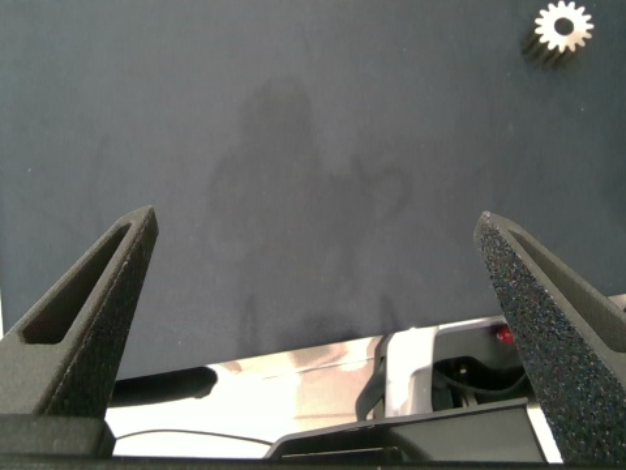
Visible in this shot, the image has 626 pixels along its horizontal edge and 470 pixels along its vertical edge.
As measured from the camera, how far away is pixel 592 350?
0.08 m

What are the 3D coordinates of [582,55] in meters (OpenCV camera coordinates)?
(0.217, -0.145, 0.357)

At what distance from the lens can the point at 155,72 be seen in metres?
0.35

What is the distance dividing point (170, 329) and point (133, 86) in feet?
0.69

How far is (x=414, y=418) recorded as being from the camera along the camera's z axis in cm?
33.0

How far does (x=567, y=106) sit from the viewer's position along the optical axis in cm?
35.3

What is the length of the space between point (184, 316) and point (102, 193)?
12.4cm

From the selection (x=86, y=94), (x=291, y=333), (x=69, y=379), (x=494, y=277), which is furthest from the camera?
(x=86, y=94)

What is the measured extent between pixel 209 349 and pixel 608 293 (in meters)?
0.31

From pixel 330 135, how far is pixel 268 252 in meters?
0.11

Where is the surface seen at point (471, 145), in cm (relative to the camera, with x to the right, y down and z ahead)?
(12.6, -7.2, 35.0)

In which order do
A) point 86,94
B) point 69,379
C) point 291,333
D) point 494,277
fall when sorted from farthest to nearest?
point 86,94 → point 291,333 → point 494,277 → point 69,379

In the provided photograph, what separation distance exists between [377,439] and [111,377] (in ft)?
0.92

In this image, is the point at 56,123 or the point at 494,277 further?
the point at 56,123

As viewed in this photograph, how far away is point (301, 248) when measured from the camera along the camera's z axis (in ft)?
1.11

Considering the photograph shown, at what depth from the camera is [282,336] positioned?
330 millimetres

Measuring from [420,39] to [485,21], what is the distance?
56 millimetres

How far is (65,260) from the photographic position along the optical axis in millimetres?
333

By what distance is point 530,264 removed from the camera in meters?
0.10

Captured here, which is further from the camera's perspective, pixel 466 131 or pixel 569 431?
pixel 466 131

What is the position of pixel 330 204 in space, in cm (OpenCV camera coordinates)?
(1.3, -2.5, 34.3)

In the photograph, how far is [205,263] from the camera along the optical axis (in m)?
0.34

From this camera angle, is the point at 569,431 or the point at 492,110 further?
the point at 492,110
